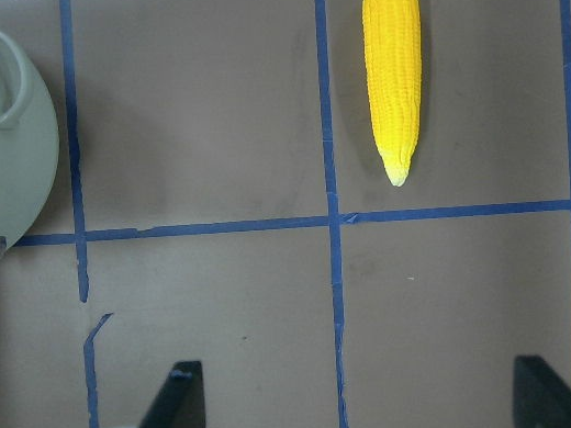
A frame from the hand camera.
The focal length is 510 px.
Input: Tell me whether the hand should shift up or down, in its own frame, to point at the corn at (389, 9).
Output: up
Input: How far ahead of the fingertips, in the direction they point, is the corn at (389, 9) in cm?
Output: 30.4
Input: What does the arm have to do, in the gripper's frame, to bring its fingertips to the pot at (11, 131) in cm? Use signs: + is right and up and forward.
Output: [-24.3, 7.6, 22.6]
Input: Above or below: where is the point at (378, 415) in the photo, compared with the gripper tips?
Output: below
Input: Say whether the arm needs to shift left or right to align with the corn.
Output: right
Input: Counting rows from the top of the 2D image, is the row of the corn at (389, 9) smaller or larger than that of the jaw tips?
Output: smaller
